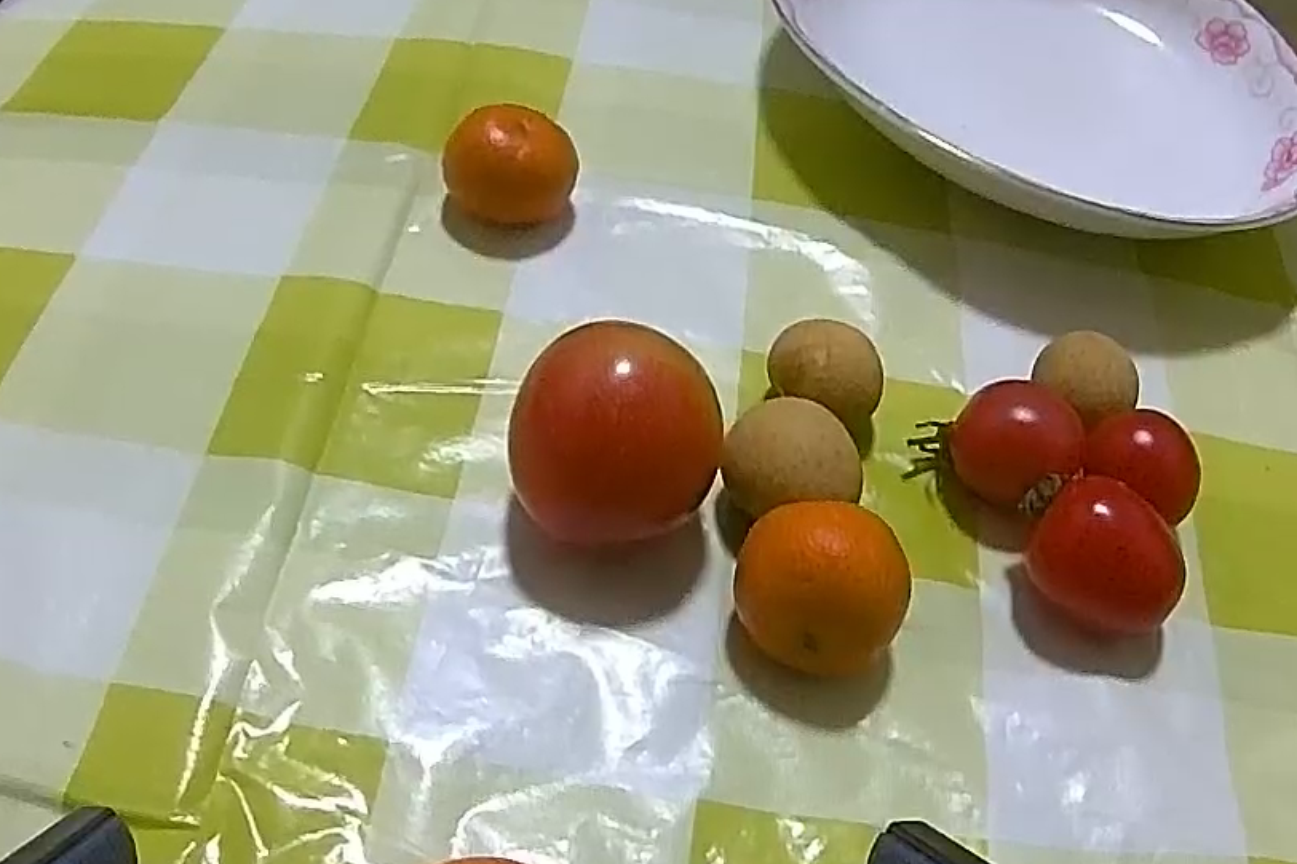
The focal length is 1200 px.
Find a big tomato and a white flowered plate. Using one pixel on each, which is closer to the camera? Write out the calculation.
Big tomato: pixel (614, 432), depth ≈ 21.2 cm
White flowered plate: pixel (1058, 72), depth ≈ 32.9 cm
Compare the depths: 21.2 < 32.9
Answer: big tomato
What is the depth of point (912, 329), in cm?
27.5
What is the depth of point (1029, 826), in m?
0.205
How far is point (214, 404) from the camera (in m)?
0.255
